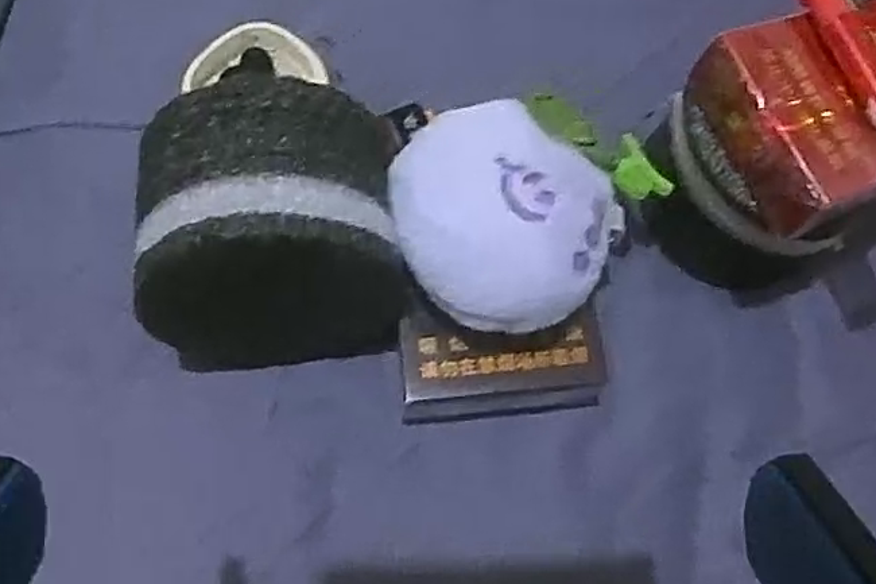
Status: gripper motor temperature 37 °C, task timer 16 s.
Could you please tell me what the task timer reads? 16 s
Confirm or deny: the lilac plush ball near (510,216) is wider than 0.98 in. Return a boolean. True
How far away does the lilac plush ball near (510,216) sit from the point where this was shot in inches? The depth is 7.9 in.
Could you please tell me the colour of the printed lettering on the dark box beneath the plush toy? Yellow-orange
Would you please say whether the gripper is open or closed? Open
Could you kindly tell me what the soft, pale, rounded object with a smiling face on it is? A plush toy
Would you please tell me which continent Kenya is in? Africa
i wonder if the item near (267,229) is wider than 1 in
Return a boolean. True
